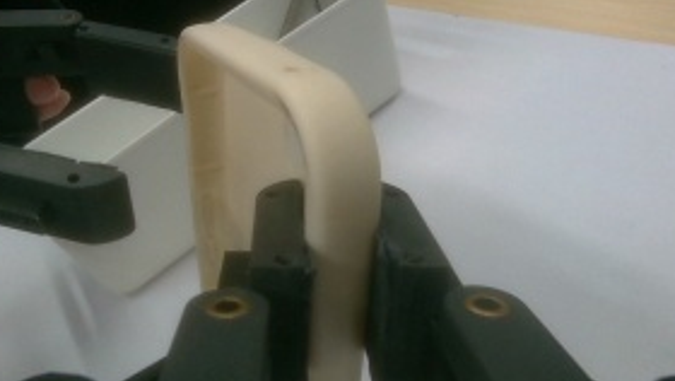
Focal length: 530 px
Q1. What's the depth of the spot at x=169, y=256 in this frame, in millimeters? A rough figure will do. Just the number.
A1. 339

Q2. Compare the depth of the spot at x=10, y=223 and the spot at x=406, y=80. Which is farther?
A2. spot at x=406, y=80

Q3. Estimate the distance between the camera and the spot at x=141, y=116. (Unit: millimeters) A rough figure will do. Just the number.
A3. 380

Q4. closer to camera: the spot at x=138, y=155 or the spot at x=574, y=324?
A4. spot at x=574, y=324

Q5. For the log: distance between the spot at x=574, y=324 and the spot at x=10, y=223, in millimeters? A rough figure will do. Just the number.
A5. 225

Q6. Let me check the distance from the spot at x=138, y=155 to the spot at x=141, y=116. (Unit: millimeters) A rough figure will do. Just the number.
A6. 95

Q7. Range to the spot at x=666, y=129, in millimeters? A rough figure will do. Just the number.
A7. 304

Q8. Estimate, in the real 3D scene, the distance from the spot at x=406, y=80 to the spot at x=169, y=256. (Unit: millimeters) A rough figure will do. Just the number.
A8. 224

